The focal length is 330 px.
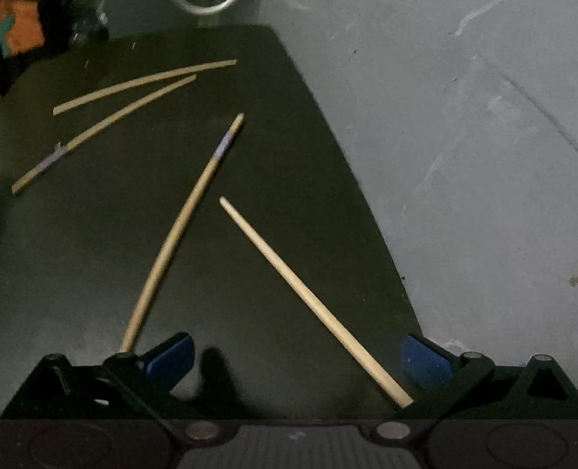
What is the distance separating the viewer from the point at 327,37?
29.6 cm

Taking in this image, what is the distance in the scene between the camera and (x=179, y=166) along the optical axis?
260 millimetres

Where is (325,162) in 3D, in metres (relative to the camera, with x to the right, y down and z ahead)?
(0.032, -0.062, 0.278)

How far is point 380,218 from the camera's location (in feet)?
0.787

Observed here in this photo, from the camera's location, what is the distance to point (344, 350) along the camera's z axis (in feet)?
0.580

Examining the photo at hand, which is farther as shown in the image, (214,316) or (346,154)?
(346,154)

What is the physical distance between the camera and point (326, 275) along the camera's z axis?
20.8 cm

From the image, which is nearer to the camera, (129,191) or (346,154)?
(129,191)

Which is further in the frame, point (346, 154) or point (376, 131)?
point (346, 154)

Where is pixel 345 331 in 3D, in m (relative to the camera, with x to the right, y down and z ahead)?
(0.032, 0.055, 0.177)

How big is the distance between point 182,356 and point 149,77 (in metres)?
0.372

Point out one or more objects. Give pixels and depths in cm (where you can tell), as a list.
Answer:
- purple band (223, 145)
- black table (127, 225): 21.8 cm

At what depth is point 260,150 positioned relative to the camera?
28.0 cm

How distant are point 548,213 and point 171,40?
56.4cm

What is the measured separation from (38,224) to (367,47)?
29.8cm

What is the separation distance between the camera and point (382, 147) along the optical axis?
0.737 ft

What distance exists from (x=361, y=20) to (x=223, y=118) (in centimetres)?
16.3

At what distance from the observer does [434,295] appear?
0.177 metres
